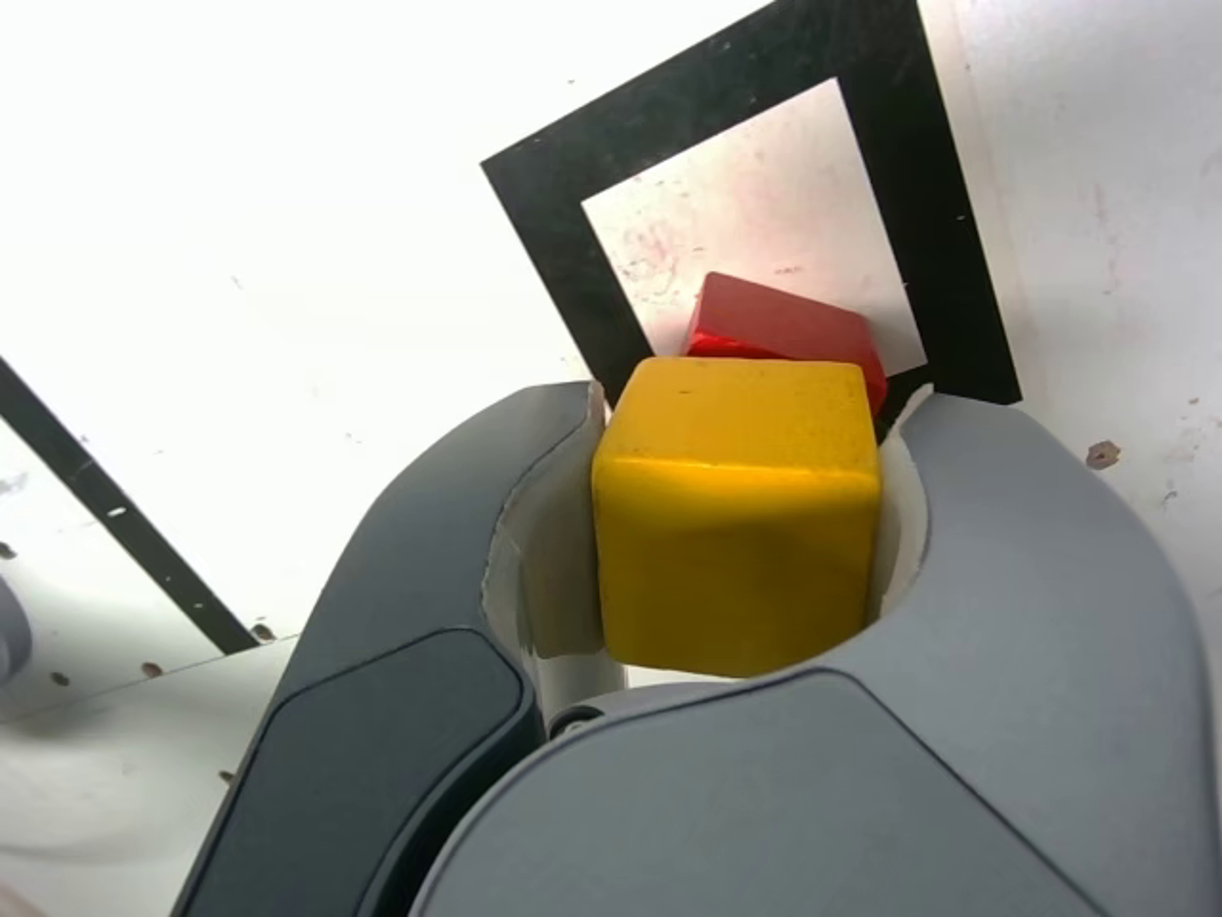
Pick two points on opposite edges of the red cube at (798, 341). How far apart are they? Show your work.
Actual size ≈ 4.2 cm
Edge pixels: (696, 308), (883, 369)
Size in pixels = √((883 − 696)² + (369 − 308)²) = 197 px
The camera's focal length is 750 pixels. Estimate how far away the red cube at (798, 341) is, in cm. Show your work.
Distance = focal length × actual size ÷ size in pixels = 750 × 4.2 ÷ 197 = 16.0 cm
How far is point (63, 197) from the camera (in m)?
0.20
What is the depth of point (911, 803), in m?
0.05
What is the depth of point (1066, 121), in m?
0.15
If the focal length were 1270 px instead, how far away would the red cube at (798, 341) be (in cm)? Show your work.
Distance = focal length × actual size ÷ size in pixels = 1270 × 4.2 ÷ 197 = 27.1 cm
